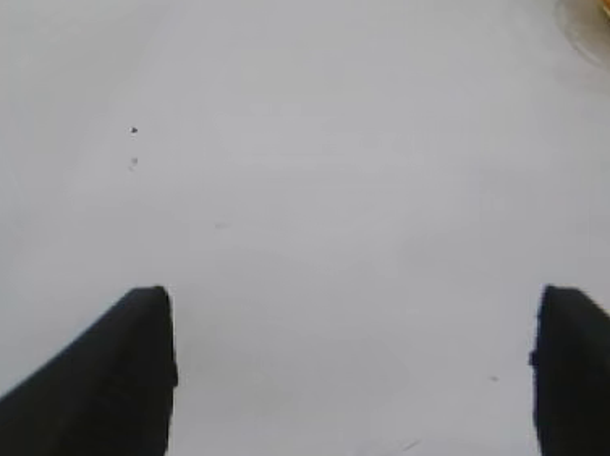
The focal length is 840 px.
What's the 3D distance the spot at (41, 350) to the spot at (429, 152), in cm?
approx. 17.9 cm

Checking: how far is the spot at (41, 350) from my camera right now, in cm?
approx. 33.6 cm

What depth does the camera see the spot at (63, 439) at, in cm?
approx. 8.6 cm

